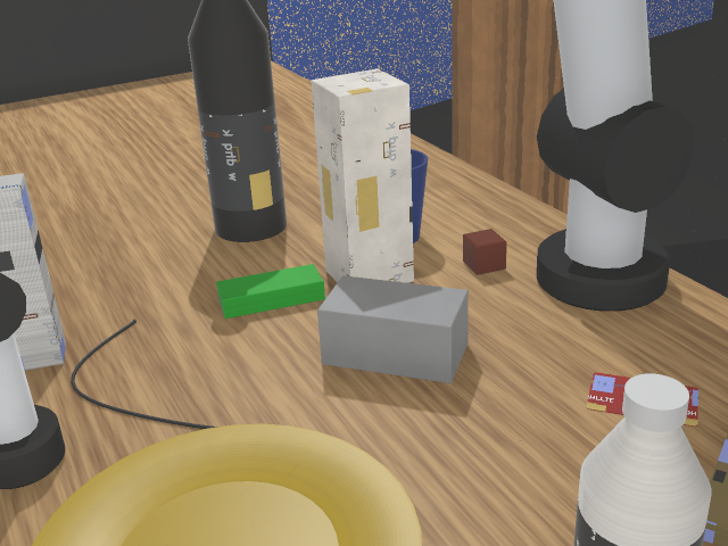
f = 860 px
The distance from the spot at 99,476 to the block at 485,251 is four hundred fifty-four millimetres.
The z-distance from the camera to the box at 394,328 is seven hundred forty millimetres.
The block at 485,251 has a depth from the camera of nine hundred nine millimetres.
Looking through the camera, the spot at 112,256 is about one thousand four millimetres away.
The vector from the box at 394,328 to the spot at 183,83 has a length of one thousand seventy-three millimetres.
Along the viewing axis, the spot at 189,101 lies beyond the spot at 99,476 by nine hundred six millimetres.
